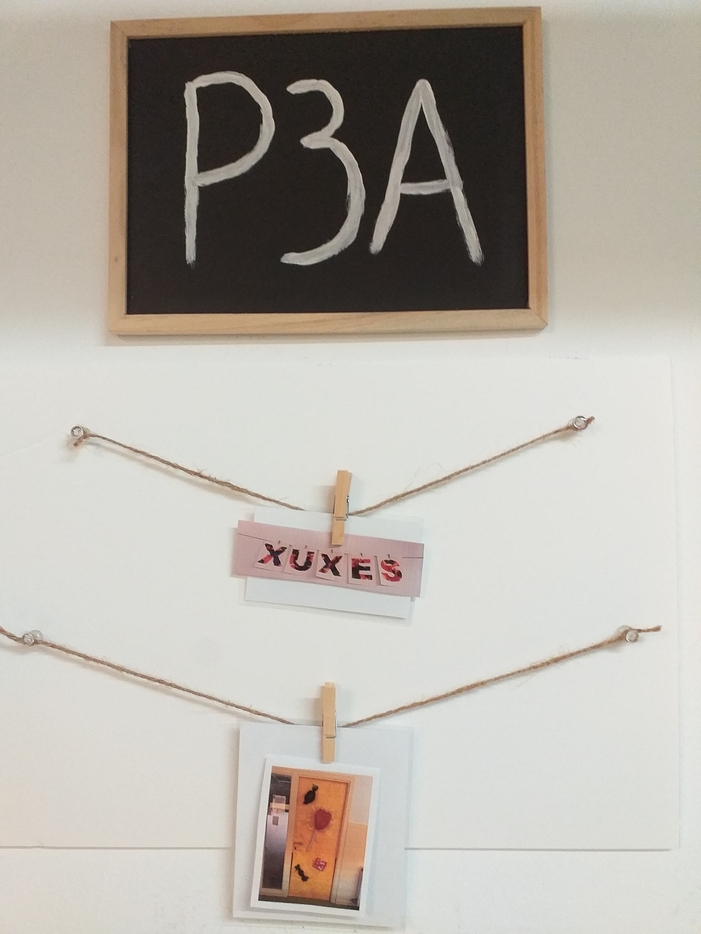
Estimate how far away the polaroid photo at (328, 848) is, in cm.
65.3
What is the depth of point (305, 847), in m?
0.65
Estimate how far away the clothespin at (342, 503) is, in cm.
66.4
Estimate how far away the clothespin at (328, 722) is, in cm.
65.6
